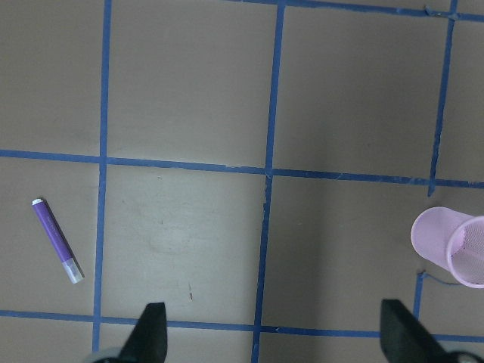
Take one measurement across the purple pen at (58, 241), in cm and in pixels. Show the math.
Physical span ≈ 13.4 cm
Opposite edges: (36, 199), (79, 281)
Span in the image = √((79 − 36)² + (281 − 199)²) = 93 px
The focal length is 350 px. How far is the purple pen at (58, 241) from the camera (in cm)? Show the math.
Depth = focal length × physical span / span in the image = 350 × 13.4 / 93 = 50.4 cm
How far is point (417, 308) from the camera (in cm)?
53.4
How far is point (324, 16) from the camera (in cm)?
49.2
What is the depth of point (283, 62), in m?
0.497
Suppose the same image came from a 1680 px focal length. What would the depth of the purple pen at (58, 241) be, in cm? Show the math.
Depth = focal length × physical span / span in the image = 1680 × 13.4 / 93 = 242.1 cm
